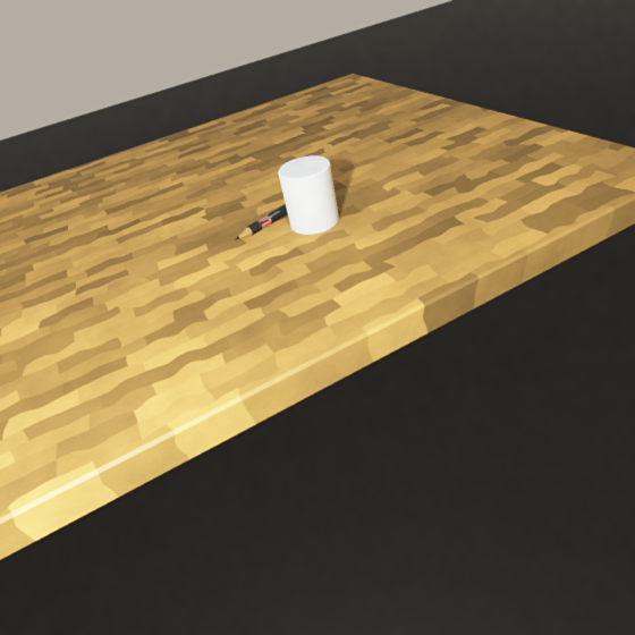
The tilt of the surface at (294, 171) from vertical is 90°.
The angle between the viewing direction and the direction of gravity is 50°.
